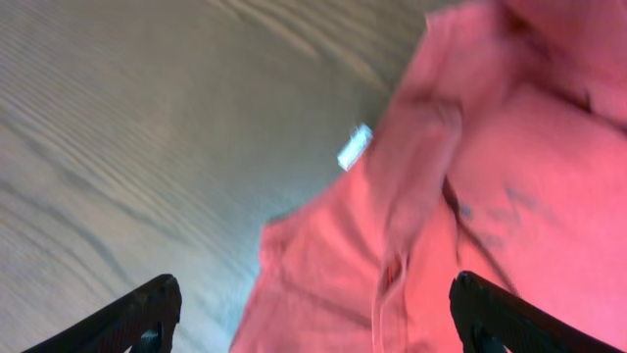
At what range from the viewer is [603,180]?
0.20 metres

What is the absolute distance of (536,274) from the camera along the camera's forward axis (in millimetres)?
206

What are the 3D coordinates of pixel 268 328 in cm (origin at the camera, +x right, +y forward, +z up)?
(-3.7, 24.8, -11.9)

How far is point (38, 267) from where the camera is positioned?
29.8cm

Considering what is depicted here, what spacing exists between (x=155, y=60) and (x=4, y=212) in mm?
216

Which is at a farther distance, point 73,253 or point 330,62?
point 73,253

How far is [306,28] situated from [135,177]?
189mm

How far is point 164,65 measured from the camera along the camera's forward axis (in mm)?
265

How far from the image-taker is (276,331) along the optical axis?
247 millimetres

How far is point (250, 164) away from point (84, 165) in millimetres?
161

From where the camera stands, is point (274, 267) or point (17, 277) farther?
point (17, 277)

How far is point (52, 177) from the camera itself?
0.29 m

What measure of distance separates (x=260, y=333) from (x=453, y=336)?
143 millimetres

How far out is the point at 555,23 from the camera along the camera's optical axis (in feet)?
0.60

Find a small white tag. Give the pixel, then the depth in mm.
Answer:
(355, 147), 231 mm

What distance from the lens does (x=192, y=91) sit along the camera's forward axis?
0.852 feet

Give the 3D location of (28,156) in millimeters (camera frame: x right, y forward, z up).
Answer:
(-272, 298, 20)

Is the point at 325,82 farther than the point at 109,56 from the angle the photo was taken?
No
